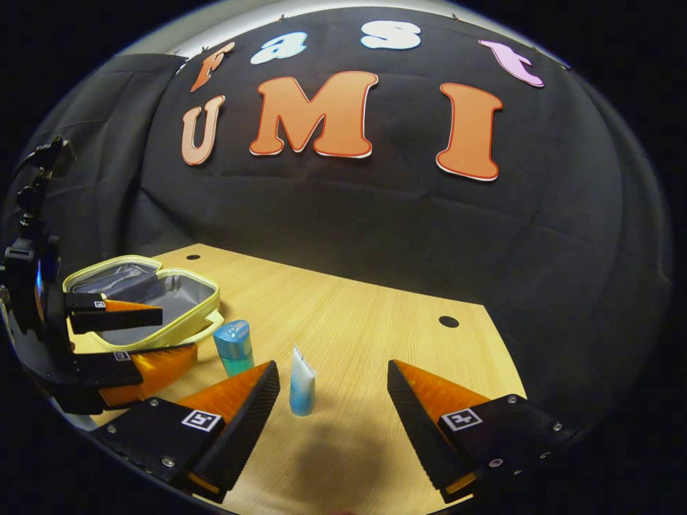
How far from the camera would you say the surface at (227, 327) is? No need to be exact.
Depth: 21 cm.
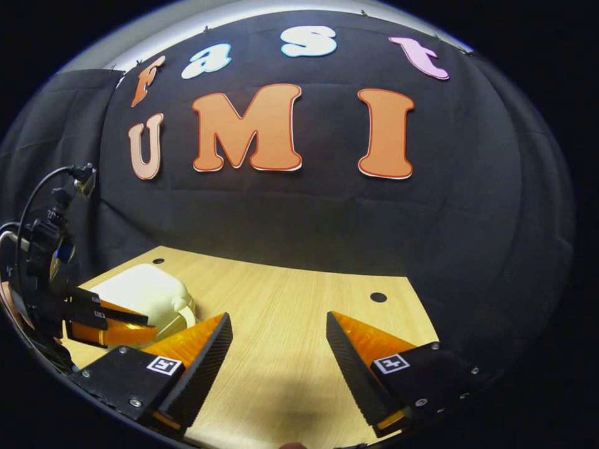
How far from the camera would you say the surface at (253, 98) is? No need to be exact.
Depth: 47 cm.
